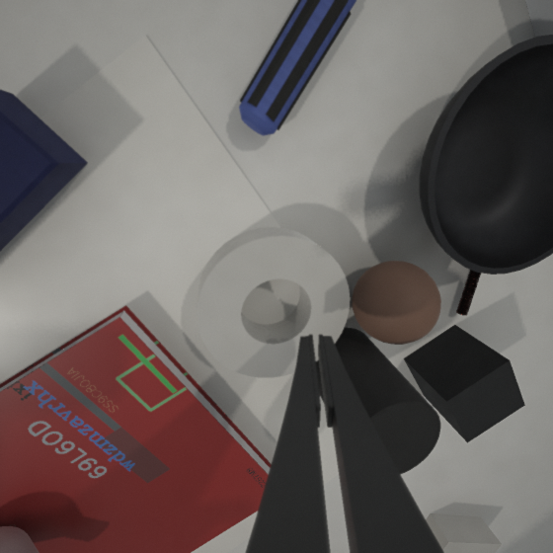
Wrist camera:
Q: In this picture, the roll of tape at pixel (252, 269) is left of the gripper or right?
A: left
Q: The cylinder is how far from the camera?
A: approx. 12.1 cm
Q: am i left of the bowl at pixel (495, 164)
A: yes
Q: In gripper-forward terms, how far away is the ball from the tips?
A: approx. 1.3 cm
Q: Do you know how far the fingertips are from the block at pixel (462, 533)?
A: approx. 24.8 cm
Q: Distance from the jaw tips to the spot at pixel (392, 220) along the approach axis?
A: approx. 5.5 cm
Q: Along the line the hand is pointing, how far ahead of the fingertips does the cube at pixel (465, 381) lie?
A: approx. 1.8 cm
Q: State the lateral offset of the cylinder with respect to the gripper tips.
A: right 2.8 cm
